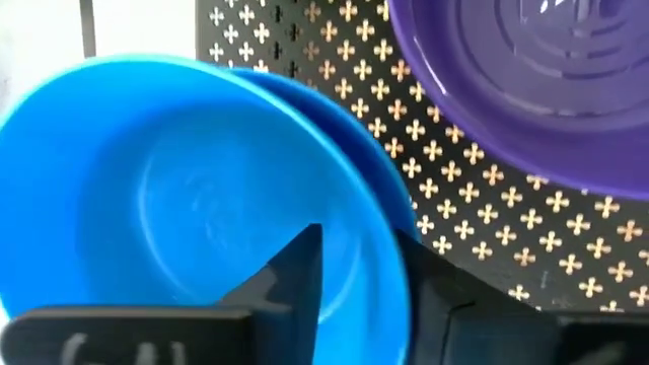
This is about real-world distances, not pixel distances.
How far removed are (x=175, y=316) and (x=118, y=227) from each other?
113mm

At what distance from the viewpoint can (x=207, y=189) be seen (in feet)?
0.423

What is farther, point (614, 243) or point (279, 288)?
point (614, 243)

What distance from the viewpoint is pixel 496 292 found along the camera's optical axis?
0.211 ft

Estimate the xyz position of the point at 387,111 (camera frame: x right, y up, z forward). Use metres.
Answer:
(0.025, 0.031, 0.134)

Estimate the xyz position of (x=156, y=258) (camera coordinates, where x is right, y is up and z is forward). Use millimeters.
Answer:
(-70, -30, 135)

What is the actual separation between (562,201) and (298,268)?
4.13 inches

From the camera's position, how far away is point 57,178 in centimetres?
10.7

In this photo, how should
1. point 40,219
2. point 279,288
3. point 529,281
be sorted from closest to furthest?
point 279,288 → point 40,219 → point 529,281

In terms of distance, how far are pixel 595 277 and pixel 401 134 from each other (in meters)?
0.090

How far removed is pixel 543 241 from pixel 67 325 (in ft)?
0.465

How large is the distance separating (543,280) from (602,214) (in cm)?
3.2

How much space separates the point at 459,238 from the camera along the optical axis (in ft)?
0.439

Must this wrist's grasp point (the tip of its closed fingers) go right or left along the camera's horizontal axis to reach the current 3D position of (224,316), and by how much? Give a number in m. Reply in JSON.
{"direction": "left", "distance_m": 0.021}

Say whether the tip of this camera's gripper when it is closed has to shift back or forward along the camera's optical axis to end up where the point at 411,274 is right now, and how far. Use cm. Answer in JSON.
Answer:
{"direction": "back", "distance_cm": 3.2}

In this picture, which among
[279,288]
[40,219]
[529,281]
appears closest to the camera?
[279,288]

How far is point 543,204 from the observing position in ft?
0.399

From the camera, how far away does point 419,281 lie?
0.073 m

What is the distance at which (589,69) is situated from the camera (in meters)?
0.112

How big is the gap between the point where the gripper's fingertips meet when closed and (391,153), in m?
0.045

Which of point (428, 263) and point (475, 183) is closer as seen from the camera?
point (428, 263)

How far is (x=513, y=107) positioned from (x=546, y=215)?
4.2cm

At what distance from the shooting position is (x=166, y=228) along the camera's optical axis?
13.4 cm

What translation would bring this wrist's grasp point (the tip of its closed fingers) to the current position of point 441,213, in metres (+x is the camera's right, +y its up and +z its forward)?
(0.037, 0.008, 0.025)

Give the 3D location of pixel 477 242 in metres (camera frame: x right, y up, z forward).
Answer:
(0.061, -0.023, 0.132)

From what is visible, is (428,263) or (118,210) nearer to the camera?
(428,263)

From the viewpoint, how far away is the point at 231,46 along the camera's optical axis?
0.152 meters
